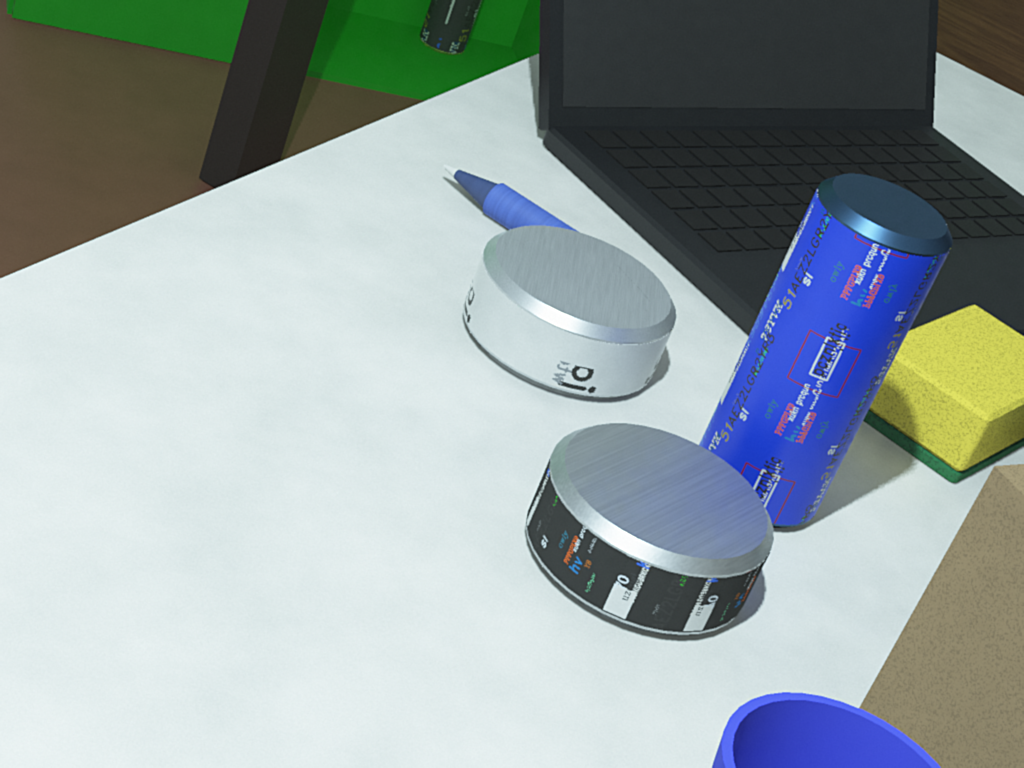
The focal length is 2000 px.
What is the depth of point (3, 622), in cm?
59.4
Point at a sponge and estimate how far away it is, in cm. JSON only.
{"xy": [955, 394], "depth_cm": 84.7}
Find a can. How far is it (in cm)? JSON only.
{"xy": [569, 312], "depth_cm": 79.6}
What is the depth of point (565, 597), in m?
0.697
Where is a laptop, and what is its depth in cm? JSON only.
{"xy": [763, 131], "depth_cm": 109.0}
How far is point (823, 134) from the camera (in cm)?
111.6
